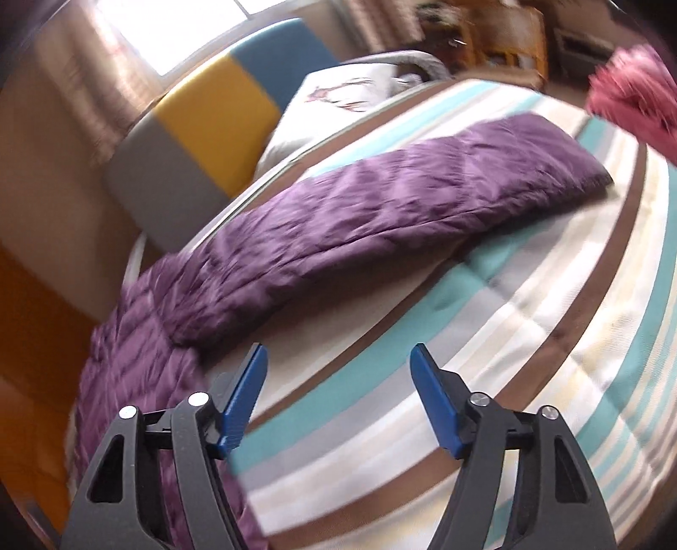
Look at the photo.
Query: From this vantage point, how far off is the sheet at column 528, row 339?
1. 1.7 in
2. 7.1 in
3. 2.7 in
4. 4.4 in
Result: 4.
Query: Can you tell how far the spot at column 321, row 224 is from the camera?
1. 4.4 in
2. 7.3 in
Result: 2.
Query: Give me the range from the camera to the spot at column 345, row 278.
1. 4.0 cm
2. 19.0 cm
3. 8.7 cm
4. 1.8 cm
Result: 2.
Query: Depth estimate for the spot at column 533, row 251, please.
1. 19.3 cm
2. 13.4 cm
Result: 2.
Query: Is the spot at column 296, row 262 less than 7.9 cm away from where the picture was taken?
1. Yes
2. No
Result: 2.
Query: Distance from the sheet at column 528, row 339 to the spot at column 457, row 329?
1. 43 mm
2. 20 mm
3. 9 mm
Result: 1.
